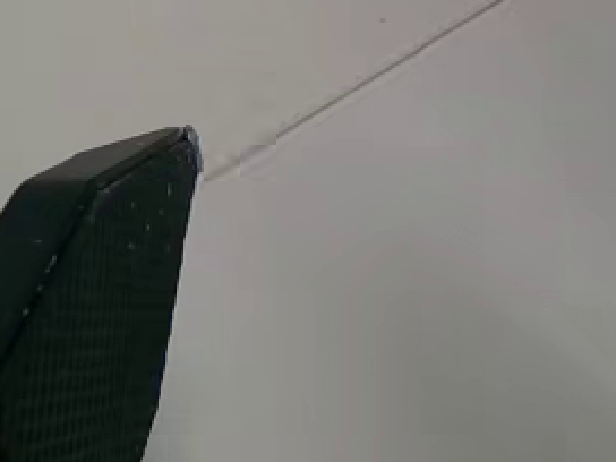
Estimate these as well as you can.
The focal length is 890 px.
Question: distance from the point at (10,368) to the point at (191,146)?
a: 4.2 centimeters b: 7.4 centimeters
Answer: a

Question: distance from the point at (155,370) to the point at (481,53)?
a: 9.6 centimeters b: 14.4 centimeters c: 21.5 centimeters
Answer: b

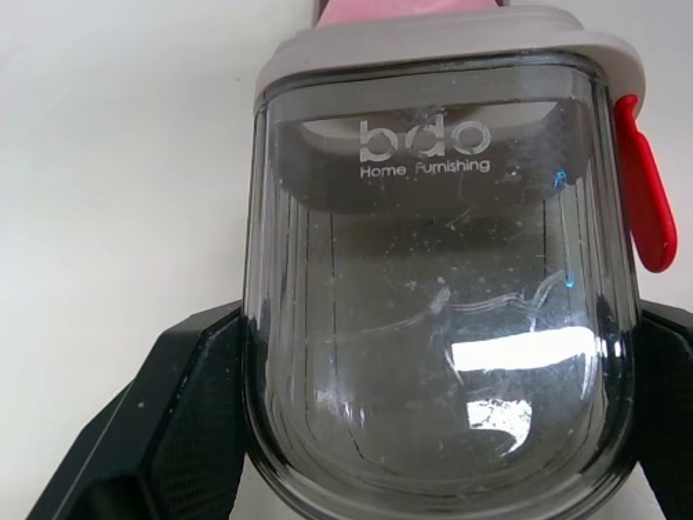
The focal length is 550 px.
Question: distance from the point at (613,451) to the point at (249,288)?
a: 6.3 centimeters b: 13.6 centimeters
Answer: a

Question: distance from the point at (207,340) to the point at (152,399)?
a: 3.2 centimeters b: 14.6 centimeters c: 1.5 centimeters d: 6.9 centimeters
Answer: c

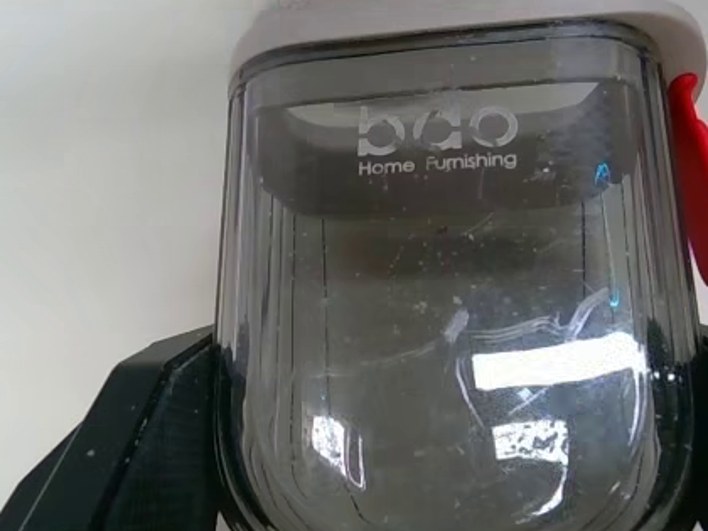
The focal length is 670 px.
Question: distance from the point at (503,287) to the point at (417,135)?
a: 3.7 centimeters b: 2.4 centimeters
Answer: b

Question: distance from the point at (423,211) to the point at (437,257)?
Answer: 0.6 centimeters.

